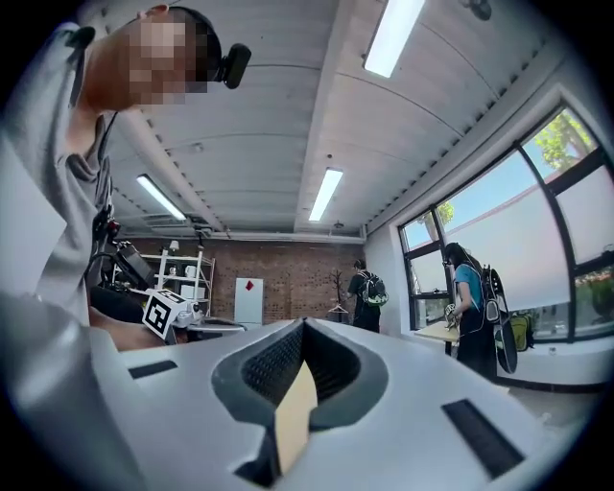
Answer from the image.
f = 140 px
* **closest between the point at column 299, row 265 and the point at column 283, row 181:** the point at column 283, row 181
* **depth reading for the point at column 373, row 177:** 2.02 m
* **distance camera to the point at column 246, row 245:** 3.50 m
